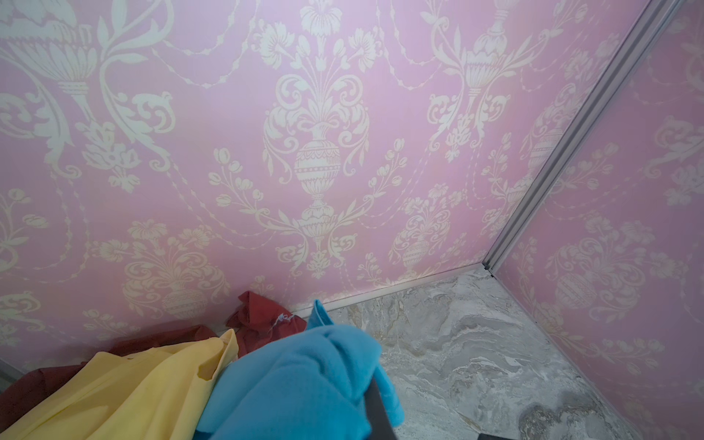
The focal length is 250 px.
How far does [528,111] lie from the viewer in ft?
1.657

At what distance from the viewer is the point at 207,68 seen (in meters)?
0.299

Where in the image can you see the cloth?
[297,380]

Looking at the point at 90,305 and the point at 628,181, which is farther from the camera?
the point at 628,181

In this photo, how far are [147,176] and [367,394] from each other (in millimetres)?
416

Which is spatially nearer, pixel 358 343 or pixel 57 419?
pixel 358 343

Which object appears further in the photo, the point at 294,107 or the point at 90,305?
the point at 90,305

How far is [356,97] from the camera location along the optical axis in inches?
14.83

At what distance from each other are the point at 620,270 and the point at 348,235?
0.604m

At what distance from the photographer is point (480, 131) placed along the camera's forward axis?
0.496 metres

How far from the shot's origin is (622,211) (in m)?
0.528

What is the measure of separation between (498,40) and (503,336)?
62.9 centimetres

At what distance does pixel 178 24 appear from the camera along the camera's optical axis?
268 millimetres

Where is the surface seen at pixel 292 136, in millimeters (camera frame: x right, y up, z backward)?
(-87, 114, -381)

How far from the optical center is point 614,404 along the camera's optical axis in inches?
22.97

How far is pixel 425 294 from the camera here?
28.10 inches

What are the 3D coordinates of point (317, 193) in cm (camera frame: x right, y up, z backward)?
(-5.9, 3.9, -45.9)

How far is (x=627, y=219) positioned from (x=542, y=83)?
330mm
